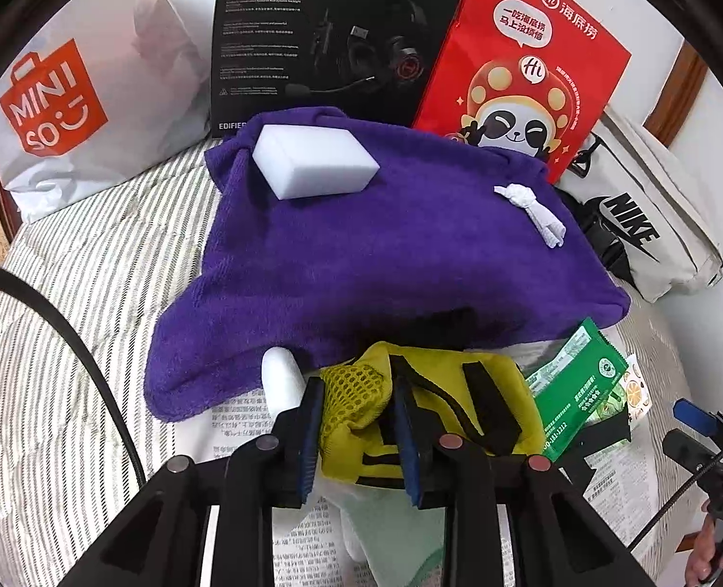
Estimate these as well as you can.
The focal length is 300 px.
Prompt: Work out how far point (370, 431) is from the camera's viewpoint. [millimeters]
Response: 103

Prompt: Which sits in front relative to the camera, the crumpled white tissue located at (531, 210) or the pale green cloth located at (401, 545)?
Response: pale green cloth

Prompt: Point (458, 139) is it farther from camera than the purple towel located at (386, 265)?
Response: Yes

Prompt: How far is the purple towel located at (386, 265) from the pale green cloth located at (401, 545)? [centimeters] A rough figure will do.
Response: 17

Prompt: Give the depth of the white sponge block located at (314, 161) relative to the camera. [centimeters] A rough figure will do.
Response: 18

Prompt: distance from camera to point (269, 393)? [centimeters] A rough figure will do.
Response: 11

